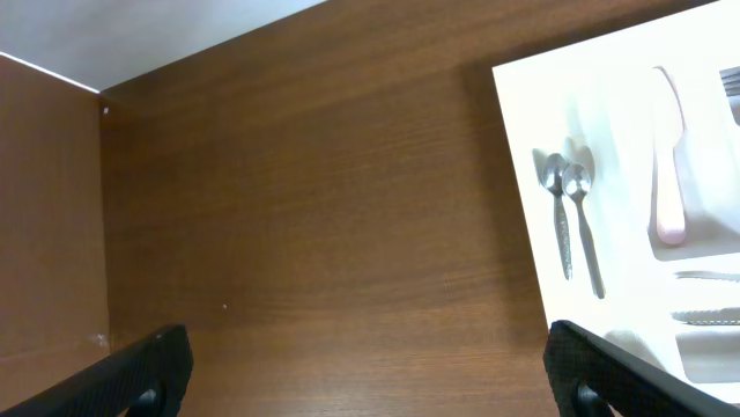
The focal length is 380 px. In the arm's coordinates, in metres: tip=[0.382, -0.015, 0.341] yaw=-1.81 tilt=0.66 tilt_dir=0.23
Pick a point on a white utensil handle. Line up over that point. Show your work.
White utensil handle: at (668, 207)
Going straight down, the gripper lands at: (471, 277)
Gap right in the picture ≈ 0.190 m
Gap up in the picture ≈ 0.072 m
Picture right, in the arm's axes = (cos(yaw), sin(yaw)) = (cos(-1.81), sin(-1.81)) = (-0.237, -0.972)
Picture up, in the arm's axes = (-sin(yaw), cos(yaw)) = (0.972, -0.237)
Move = gap right * picture right + gap up * picture up = 0.190 * (-0.237, -0.972) + 0.072 * (0.972, -0.237) = (0.025, -0.202) m
Goal = tip + move = (0.382, -0.015) + (0.025, -0.202) = (0.407, -0.217) m
Length of the move = sqrt(0.025^2 + (-0.202)^2) = 0.204 m
Lined up already (within 0.02 m)? 0.204 >= 0.02, so no
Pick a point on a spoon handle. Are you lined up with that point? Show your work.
Spoon handle: at (597, 284)
Going straight down, the gripper lands at: (471, 277)
Gap right in the picture ≈ 0.124 m
Gap up in the picture ≈ -0.004 m
Picture right, in the arm's axes = (cos(yaw), sin(yaw)) = (cos(-1.81), sin(-1.81)) = (-0.237, -0.972)
Picture up, in the arm's axes = (-sin(yaw), cos(yaw)) = (0.972, -0.237)
Move = gap right * picture right + gap up * picture up = 0.124 * (-0.237, -0.972) + (-0.004) * (0.972, -0.237) = (-0.033, -0.120) m
Goal = tip + move = (0.382, -0.015) + (-0.033, -0.120) = (0.349, -0.135) m
Length of the move = sqrt((-0.033)^2 + (-0.120)^2) = 0.124 m
Lined up (within 0.02 m)? 0.124 >= 0.02, so no
